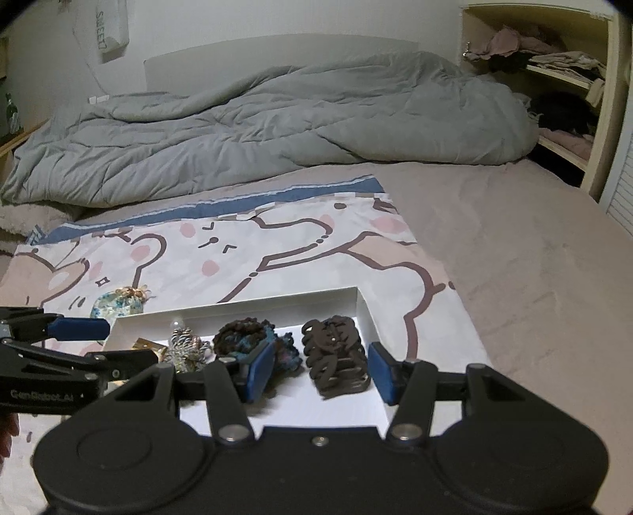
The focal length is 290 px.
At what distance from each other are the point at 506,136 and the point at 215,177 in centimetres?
89.4

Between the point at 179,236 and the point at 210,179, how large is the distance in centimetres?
25.0

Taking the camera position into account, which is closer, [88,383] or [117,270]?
[88,383]

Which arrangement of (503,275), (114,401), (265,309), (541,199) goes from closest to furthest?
(114,401), (265,309), (503,275), (541,199)

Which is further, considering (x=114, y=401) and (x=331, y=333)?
(x=331, y=333)

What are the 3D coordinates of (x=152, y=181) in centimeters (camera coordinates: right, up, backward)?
(-44.9, 24.7, -65.5)

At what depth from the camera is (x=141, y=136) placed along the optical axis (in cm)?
71.8

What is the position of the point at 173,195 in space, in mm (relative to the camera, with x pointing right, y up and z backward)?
(-395, 211, -683)

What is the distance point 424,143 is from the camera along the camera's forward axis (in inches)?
29.17

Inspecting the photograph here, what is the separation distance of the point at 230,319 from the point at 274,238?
20.1cm

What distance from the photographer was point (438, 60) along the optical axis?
86.8 centimetres

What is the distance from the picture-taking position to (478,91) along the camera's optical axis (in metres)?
0.77

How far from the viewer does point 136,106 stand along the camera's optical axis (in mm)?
781

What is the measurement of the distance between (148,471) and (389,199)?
0.58 m

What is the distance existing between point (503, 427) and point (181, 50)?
53.74 inches

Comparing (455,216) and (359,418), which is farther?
(455,216)

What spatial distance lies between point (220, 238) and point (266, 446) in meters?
0.50

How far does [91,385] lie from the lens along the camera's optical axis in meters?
0.11

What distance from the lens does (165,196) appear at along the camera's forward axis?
67.9 centimetres

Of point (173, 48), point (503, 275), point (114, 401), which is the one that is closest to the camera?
point (114, 401)

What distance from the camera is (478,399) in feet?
0.21

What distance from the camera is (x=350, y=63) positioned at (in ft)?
2.80

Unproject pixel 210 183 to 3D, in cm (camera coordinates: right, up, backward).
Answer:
(-28.9, 23.7, -69.3)
